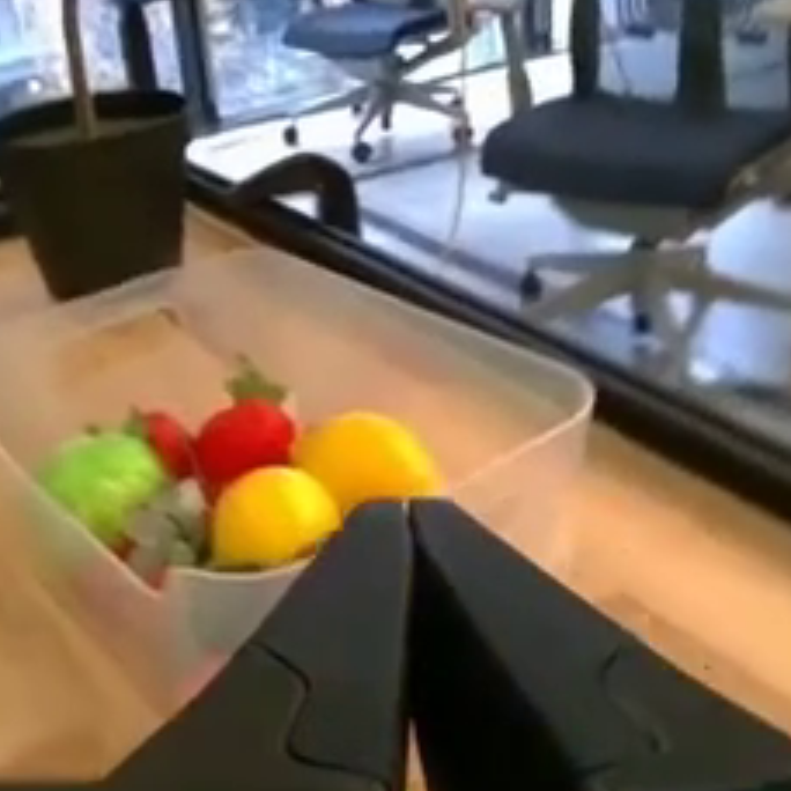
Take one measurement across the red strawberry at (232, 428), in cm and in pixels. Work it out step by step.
Physical span ~ 3.5 cm
Endpoints: (194, 446), (279, 406)
Span in the image = sqrt((279 - 194)**2 + (446 - 406)**2) = 94 px
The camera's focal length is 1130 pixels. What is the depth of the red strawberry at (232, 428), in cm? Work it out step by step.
Depth = focal length * physical span / span in the image = 1130 * 3.5 / 94 = 42.1 cm
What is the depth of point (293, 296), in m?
0.48
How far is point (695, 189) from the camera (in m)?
1.98
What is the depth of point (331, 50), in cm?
329.8
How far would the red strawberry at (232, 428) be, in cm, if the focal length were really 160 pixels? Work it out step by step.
Depth = focal length * physical span / span in the image = 160 * 3.5 / 94 = 6.0 cm
